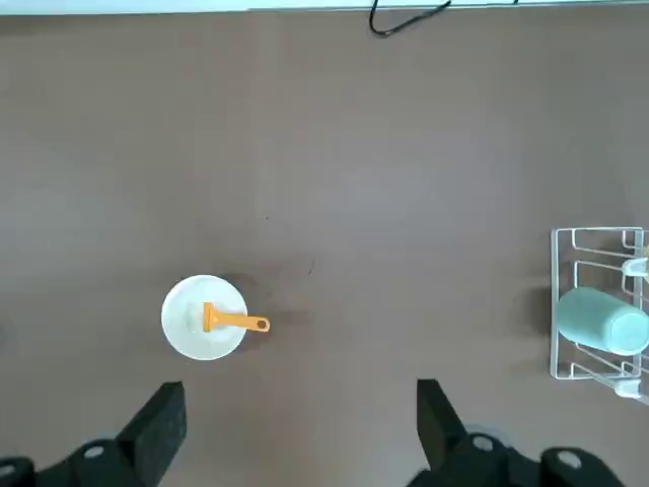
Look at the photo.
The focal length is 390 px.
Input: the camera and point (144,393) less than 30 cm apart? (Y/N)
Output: N
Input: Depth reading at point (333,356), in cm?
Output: 59.3 cm
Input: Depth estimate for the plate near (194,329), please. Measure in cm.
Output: 56.9 cm
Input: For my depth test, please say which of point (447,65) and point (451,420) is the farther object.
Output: point (447,65)
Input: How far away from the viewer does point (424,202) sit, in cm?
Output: 58.5 cm
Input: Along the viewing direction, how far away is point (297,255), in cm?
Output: 58.4 cm
